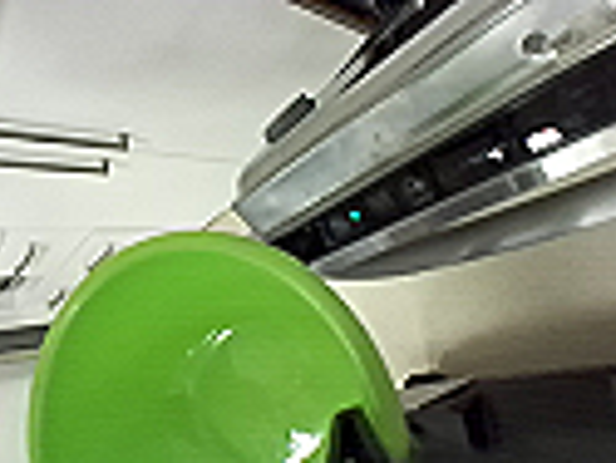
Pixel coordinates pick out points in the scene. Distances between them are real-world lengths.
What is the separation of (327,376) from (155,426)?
72 mm

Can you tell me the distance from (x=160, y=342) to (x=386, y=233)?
201 millimetres

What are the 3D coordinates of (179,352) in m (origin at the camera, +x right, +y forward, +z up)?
(-0.053, 0.183, -0.050)

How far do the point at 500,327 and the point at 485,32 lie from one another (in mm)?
737

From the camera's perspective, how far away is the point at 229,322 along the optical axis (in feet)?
0.599

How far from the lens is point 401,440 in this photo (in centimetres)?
13.1

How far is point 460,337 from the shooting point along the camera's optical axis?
0.913 m

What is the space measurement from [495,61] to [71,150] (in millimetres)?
815

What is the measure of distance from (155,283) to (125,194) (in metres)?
0.953

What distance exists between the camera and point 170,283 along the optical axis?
0.543ft

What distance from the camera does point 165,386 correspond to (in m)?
0.182

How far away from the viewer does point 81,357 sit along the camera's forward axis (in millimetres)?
166

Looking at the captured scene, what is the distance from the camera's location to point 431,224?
1.039 ft

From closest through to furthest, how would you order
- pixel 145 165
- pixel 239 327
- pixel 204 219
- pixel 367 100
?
pixel 239 327 < pixel 367 100 < pixel 145 165 < pixel 204 219

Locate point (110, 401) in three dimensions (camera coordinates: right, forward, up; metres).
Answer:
(-0.076, 0.172, -0.066)

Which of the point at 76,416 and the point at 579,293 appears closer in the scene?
the point at 76,416

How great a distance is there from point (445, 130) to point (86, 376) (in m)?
0.229

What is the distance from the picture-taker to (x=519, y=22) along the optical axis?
0.730 feet

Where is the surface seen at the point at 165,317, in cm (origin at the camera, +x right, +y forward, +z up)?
(-5.6, 17.5, -3.4)

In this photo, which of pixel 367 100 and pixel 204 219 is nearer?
pixel 367 100

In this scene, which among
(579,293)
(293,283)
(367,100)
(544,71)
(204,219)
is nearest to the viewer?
(293,283)

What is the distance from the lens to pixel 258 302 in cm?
17.2

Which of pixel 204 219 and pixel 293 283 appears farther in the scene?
pixel 204 219
